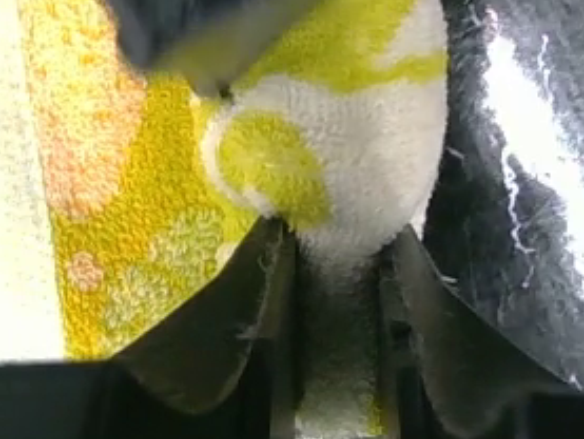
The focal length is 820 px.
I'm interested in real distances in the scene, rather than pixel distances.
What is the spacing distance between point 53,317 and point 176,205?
34mm

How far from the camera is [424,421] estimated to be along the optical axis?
0.082 meters

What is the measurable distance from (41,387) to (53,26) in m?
0.122

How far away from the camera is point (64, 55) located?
0.148m

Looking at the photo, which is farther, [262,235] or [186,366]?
[262,235]

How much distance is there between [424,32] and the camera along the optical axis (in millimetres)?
113

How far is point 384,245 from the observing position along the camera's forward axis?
13.2cm

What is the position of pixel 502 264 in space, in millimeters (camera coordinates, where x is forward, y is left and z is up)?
(165, -43, -9)

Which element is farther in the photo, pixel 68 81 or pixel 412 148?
pixel 68 81

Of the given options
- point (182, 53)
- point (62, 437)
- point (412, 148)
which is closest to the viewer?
point (62, 437)

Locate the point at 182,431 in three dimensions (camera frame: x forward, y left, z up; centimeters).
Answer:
(4.7, 0.6, -1.1)

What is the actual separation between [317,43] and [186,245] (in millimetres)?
52

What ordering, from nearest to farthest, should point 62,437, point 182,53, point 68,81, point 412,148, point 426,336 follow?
point 62,437
point 182,53
point 426,336
point 412,148
point 68,81

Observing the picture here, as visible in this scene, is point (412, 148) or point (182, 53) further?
point (412, 148)

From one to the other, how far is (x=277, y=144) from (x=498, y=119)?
5.7cm

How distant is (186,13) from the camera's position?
0.062 metres

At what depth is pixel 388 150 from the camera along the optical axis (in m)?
0.119

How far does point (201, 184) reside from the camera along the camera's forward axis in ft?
0.484

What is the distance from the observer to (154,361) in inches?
3.40

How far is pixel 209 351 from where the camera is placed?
0.090m

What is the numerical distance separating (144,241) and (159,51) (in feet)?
0.304

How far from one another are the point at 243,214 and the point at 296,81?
0.031 m

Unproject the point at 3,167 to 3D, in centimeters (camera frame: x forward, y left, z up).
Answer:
(15.3, 5.2, 1.0)
